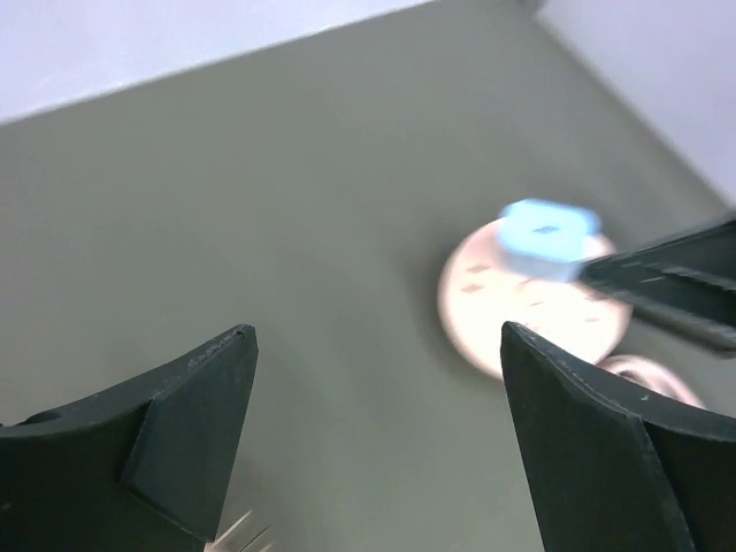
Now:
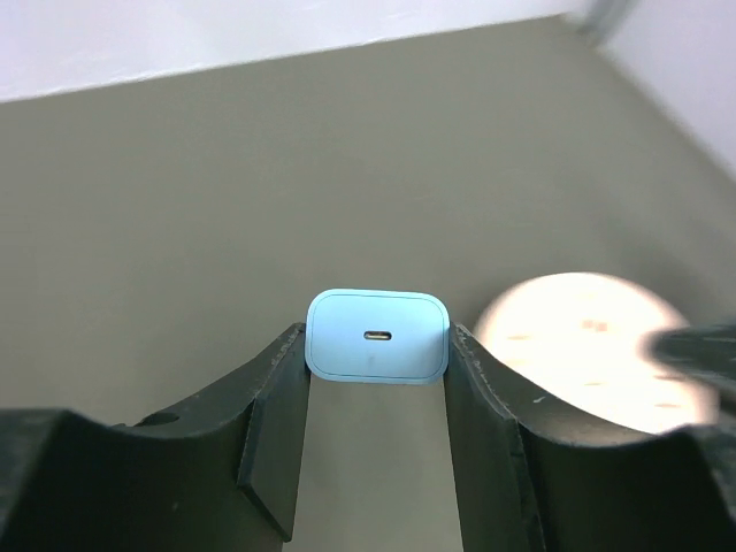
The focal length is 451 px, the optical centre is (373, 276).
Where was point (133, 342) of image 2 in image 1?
[135, 341]
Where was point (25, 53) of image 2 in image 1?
out of view
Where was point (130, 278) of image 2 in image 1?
[122, 288]
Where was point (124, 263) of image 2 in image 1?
[115, 275]
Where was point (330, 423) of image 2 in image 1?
[308, 388]
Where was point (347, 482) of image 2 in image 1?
[327, 432]
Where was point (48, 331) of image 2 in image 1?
[60, 341]
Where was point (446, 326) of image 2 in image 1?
moved
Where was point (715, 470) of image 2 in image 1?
on the gripper
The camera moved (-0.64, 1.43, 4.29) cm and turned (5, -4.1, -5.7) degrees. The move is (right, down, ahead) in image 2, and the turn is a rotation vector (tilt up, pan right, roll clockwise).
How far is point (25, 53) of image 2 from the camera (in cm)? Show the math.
Match in image 1: out of view, so can't triangulate
Depth by eye: about 24.1 cm
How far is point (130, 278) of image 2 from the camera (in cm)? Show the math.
Match in image 1: (122, 288)
Lens distortion: small
Without the rotation = (122, 288) rotated by (-5, 4.1, 5.7) degrees = (160, 304)
Disparity in x = 160 - 130 = 30 px
Pixels from centre = 160 - 373 = -213 px
Depth = (focal length * move right - pixels from centre * move ahead) / disparity = (451 * (-0.64) - (-213) * 4.29) / 30 = (-288.64 - (-913.77)) / 30 = 625.13 / 30 = 20.8 cm
